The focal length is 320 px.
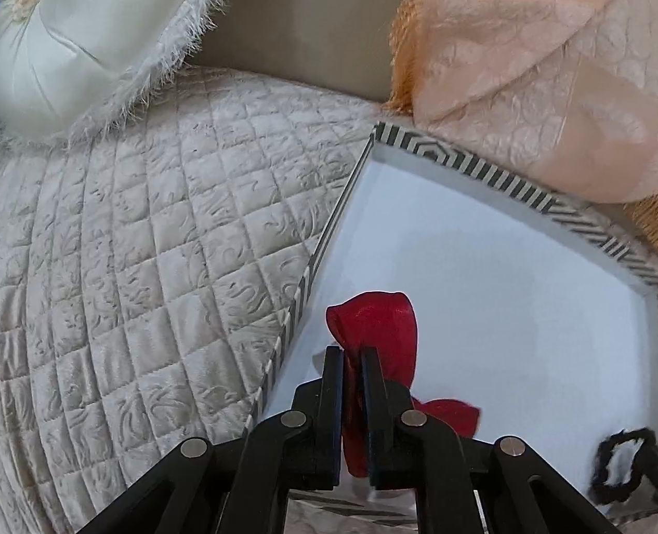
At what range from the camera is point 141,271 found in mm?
180

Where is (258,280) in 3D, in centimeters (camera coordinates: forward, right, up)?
(18.6, -4.2, -0.8)

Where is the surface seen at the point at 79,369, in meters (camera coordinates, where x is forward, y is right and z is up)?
(0.145, -0.154, -0.060)

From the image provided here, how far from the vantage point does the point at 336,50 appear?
11.06 inches

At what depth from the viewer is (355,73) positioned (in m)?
0.295

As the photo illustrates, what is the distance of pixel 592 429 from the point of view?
15.1 centimetres

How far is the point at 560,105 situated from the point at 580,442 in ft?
0.914

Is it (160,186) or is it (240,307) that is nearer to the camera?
(240,307)

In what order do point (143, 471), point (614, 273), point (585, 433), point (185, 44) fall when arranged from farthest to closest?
point (614, 273), point (185, 44), point (585, 433), point (143, 471)

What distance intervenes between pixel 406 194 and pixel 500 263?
0.084 metres

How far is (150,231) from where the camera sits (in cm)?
19.4

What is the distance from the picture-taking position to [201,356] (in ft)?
0.531

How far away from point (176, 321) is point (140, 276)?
0.138 ft

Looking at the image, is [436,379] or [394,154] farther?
[394,154]

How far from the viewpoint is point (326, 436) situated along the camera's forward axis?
71 mm

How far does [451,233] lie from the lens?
210 mm

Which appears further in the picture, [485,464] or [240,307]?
[240,307]

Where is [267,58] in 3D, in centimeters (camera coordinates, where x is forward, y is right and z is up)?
(31.2, -7.5, 24.3)

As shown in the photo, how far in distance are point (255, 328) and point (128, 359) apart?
0.081 metres

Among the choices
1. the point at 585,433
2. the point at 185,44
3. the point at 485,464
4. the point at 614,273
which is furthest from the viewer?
the point at 614,273

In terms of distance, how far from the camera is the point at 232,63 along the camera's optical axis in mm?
323

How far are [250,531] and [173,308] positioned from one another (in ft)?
0.510

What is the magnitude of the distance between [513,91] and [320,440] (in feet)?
0.994
